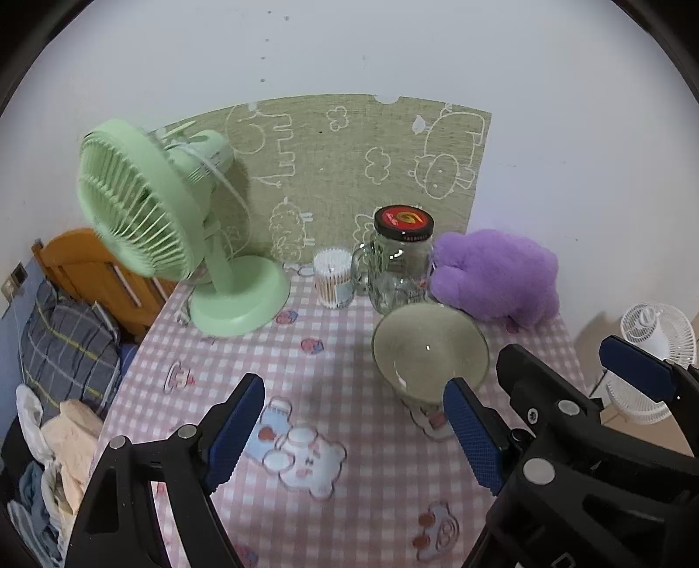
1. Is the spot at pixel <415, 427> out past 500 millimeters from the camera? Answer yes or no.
no
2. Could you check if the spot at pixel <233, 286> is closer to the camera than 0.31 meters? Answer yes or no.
no
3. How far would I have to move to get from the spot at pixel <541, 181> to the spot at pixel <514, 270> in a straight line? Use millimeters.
152 millimeters
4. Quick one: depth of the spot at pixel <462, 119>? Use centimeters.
26.7 centimeters
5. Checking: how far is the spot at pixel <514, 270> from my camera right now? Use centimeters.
32.7 centimeters
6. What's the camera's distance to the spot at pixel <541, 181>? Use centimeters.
30.0 centimeters
